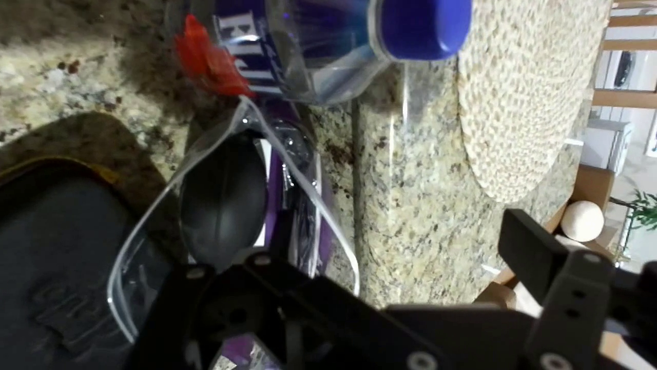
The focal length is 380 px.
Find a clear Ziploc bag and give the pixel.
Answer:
(308, 195)

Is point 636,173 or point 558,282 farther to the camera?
point 636,173

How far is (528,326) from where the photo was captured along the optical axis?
9.0 cm

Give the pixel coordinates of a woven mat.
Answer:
[518,93]

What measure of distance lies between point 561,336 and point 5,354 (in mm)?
218

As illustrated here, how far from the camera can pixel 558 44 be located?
0.392 meters

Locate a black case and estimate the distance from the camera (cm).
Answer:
(66,257), 17.6 cm

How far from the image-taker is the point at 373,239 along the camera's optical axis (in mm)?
272

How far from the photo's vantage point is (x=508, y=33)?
30.4cm

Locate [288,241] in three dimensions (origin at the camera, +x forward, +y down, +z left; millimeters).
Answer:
(128, 19, 14)

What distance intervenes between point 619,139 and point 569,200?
1.775ft

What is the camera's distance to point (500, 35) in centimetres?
29.5

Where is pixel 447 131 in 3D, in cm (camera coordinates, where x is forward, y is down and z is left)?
(28.1, -4.1, -8.7)

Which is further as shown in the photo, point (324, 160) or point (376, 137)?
point (324, 160)

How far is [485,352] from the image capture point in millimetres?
82

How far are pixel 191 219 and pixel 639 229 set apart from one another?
13.052 ft

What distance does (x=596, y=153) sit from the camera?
283.7 centimetres

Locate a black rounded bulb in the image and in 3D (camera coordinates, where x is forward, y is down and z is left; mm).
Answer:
(223, 203), at (211, 10, 60)

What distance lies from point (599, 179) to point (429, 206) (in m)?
3.110

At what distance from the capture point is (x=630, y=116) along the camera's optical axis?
302.7cm
